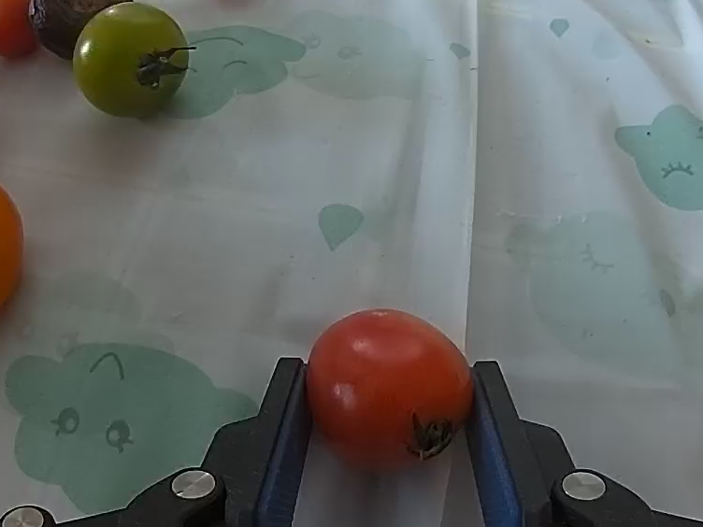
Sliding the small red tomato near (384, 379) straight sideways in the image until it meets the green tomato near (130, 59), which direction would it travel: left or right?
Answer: left
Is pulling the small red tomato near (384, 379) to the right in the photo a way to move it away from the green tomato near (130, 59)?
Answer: yes
